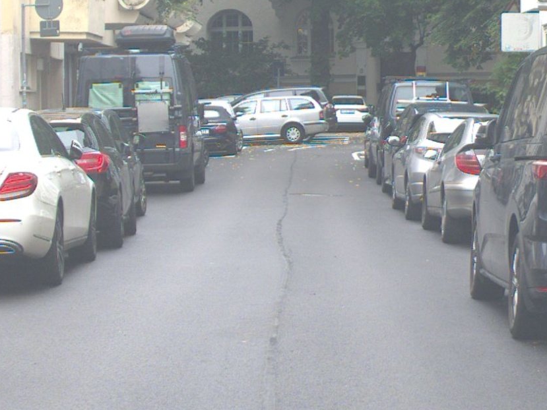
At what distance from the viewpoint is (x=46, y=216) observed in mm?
17687

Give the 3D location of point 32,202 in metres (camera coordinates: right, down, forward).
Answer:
(-1.89, -0.02, 17.74)

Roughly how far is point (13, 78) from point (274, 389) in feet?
106

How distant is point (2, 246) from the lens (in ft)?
57.8

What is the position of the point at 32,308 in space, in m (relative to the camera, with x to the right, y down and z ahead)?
(-1.82, 0.77, 17.11)

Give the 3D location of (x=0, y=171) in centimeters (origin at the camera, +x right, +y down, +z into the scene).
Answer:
(-212, -26, 1769)

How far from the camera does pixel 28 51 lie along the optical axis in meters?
44.0

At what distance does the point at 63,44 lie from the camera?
1899 inches

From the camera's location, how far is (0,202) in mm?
17654

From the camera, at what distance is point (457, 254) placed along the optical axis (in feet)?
76.9

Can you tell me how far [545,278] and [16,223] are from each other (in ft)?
17.2

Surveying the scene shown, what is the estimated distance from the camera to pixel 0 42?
41930 millimetres

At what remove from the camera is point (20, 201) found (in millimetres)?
17697

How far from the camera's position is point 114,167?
23.0 meters
